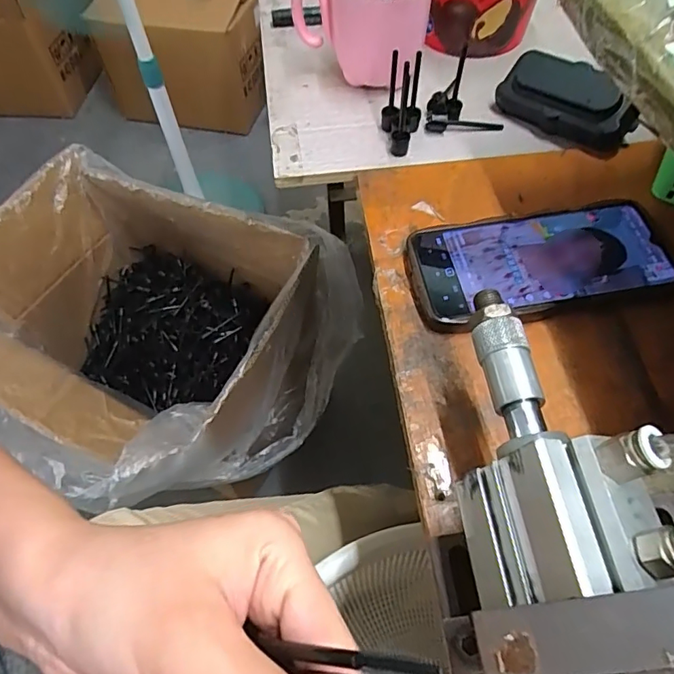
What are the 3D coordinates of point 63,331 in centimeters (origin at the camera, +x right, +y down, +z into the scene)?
(-50.4, -1.1, 94.0)

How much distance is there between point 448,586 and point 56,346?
0.906 metres

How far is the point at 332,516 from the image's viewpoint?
49.6 centimetres

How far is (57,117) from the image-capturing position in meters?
1.650

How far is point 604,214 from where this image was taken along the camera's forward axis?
347 mm

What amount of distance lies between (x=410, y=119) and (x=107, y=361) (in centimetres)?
79.3

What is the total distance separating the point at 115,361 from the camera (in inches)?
38.57

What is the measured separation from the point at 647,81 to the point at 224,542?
0.852 ft

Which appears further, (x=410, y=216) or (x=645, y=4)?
(x=410, y=216)

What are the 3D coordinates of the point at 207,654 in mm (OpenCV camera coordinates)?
(-34, 83, 133)

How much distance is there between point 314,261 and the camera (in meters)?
0.709

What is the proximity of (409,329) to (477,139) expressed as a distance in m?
0.194

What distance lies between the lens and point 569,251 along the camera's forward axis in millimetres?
332

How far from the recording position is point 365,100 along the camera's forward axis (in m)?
0.445

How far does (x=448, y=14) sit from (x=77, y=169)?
659 mm

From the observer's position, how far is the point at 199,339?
910 mm

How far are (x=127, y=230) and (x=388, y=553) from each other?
0.793m

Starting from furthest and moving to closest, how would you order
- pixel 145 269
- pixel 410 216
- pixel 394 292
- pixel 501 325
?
pixel 145 269
pixel 410 216
pixel 394 292
pixel 501 325

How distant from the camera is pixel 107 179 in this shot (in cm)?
80.3

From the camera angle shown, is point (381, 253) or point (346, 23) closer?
point (381, 253)

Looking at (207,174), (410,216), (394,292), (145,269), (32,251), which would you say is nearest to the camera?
(394,292)

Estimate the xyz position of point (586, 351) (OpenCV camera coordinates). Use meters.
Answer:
(0.151, 0.009, 0.310)

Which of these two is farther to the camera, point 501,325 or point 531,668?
point 501,325
